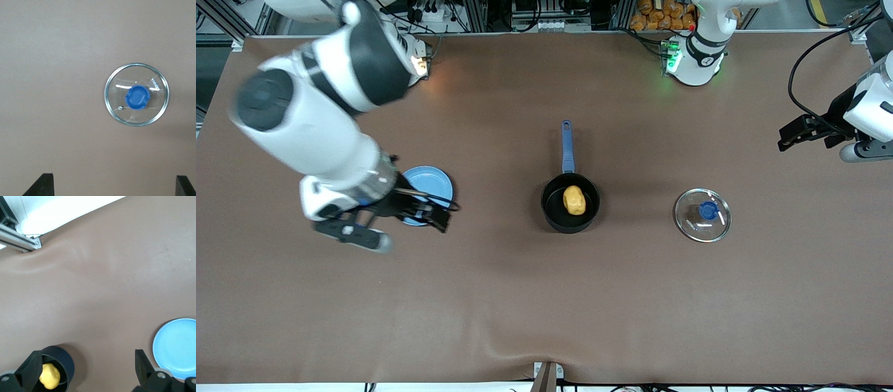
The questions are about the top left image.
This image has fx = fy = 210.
Prompt: distance camera the lid @ [137, 93]
Reply in plain English.
Response: Approximately 0.508 m.

Prompt: Can the hand, opened 0.3 m, get around the lid @ [137, 93]?
Response: Yes.

